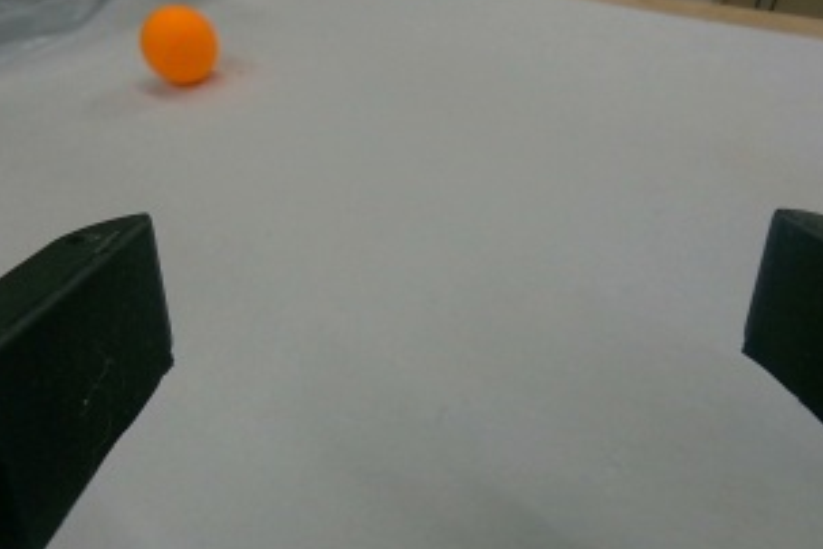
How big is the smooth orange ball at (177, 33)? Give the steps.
True size: about 4.0 cm
Edge pixels: (177, 6), (177, 82)
Size in pixels = 82 - 6 = 76 px
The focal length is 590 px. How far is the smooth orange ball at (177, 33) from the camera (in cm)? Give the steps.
Distance from the camera = focal length * true size / size in pixels = 590 * 4.0 / 76 = 31.1 cm
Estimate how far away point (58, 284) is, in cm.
6.6
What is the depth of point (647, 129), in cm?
26.5
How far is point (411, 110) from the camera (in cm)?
29.2
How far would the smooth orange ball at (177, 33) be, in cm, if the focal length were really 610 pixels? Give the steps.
Distance from the camera = focal length * true size / size in pixels = 610 * 4.0 / 76 = 32.1 cm
